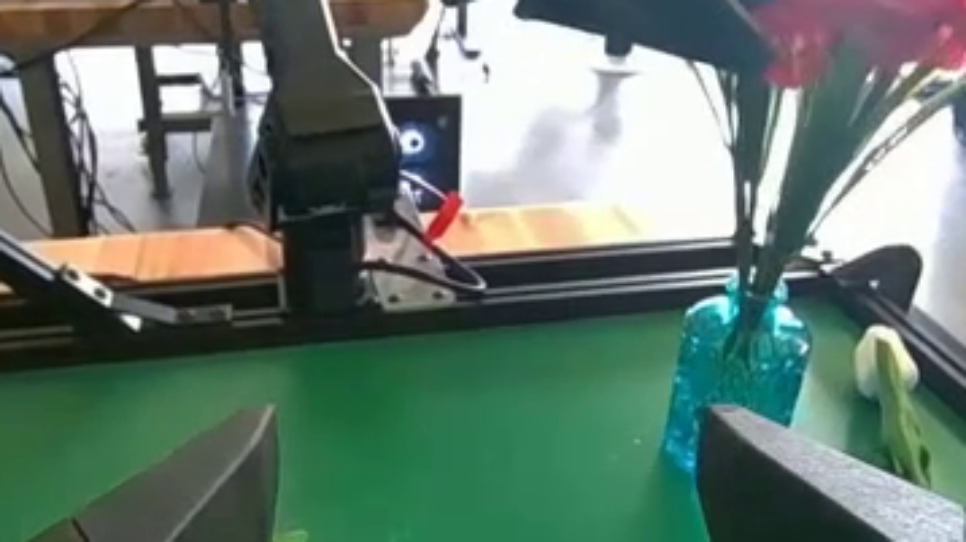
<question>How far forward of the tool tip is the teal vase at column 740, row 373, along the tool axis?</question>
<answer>about 310 millimeters</answer>
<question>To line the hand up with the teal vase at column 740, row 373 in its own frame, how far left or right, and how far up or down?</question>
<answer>right: 149 millimeters; down: 136 millimeters</answer>
